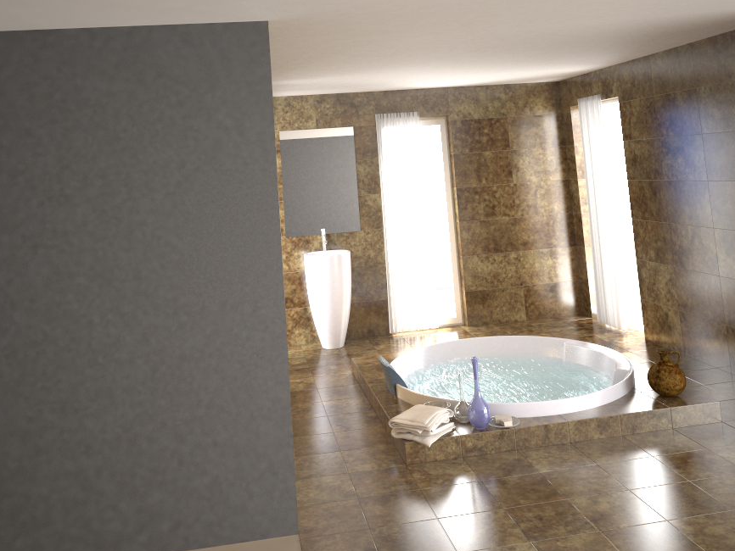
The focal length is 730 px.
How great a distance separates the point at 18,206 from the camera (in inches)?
137

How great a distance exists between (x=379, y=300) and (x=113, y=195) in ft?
14.7

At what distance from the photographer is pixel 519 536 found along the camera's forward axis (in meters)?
3.76

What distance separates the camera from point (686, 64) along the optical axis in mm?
5622

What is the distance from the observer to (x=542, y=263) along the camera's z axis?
8.05 meters

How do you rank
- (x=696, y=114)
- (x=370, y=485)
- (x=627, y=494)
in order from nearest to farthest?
(x=627, y=494), (x=370, y=485), (x=696, y=114)

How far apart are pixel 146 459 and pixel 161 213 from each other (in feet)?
3.75

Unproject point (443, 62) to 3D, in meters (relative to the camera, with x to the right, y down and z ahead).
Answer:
(0.61, -1.66, 5.62)

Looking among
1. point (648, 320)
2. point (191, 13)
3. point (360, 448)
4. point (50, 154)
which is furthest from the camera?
point (648, 320)

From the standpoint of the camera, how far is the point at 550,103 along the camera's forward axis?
25.7ft

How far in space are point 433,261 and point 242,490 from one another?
6936 millimetres

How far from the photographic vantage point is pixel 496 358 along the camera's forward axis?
6412 millimetres

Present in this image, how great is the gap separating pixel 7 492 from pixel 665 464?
334 cm

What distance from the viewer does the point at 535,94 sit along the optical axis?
780 cm

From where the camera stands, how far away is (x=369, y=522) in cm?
398

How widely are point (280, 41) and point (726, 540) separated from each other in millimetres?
3275

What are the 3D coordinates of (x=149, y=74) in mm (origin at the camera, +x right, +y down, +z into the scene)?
(-1081, -974, 3492)

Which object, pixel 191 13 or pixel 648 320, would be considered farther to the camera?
pixel 648 320

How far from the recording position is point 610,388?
505cm

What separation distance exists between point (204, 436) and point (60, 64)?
75.8 inches

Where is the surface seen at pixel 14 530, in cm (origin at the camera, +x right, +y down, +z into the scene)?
(-161, 112, 368)

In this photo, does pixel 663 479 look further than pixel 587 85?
No

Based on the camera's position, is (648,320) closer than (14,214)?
No
